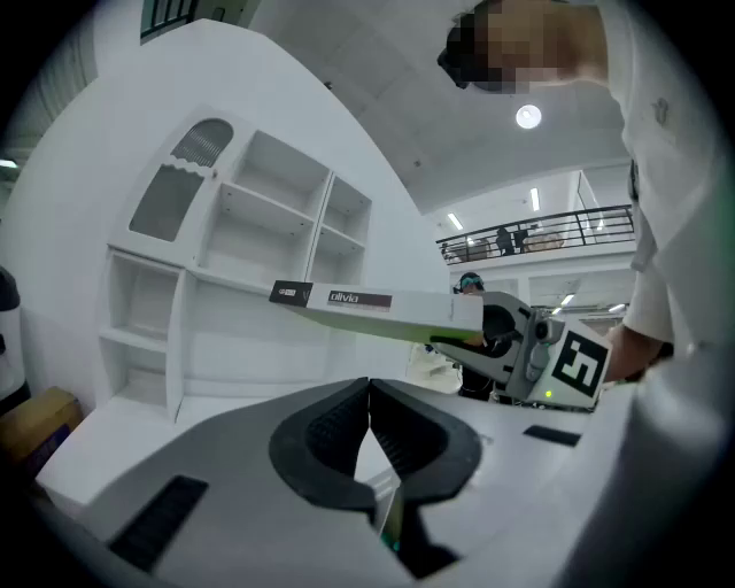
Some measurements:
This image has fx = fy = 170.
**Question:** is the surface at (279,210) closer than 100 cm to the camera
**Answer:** yes

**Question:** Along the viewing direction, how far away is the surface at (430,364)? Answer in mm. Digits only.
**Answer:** 1523

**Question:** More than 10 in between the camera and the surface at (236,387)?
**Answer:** yes

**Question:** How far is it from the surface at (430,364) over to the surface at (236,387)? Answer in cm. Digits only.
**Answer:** 151.1

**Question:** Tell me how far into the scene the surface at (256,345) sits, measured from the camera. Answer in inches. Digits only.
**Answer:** 27.6

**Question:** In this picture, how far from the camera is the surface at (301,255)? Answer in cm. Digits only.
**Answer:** 71.0

